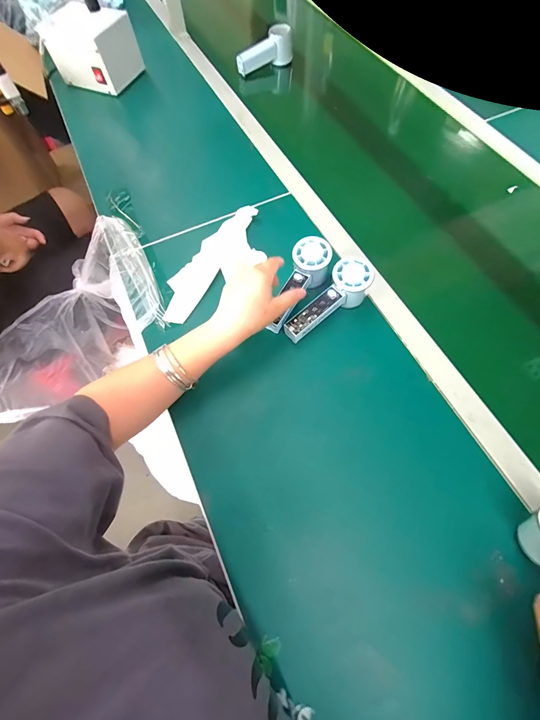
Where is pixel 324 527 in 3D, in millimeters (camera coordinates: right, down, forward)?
(81, 251, 449)

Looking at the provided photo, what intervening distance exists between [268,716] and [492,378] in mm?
514

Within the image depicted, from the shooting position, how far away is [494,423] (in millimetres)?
394

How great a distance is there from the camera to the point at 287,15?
1145 millimetres

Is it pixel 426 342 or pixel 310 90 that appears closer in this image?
pixel 426 342

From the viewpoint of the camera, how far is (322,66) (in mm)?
1021

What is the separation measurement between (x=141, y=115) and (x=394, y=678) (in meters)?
1.141

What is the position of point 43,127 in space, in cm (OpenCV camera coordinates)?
(-82.4, -84.4, 108.8)

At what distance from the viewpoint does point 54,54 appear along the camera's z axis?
0.700 m

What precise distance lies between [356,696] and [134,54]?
1.256m

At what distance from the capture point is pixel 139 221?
1.828 feet

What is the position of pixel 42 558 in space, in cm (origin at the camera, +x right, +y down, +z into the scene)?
(-14.9, 13.0, 19.6)

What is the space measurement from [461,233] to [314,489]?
50.3cm

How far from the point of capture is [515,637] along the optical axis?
31.2 centimetres

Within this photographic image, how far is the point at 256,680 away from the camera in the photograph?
0.214m

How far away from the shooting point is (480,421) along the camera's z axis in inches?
15.63

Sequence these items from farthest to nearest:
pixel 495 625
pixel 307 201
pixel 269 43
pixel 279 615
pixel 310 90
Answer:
pixel 310 90 > pixel 269 43 > pixel 307 201 > pixel 279 615 > pixel 495 625

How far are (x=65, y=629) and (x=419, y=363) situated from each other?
0.447 m

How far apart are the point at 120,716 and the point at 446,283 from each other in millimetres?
622

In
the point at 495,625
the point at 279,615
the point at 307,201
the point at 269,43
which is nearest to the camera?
the point at 495,625

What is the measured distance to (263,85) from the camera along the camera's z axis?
31.13 inches

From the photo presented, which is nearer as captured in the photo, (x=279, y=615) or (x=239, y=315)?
(x=239, y=315)

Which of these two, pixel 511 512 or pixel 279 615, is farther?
pixel 279 615
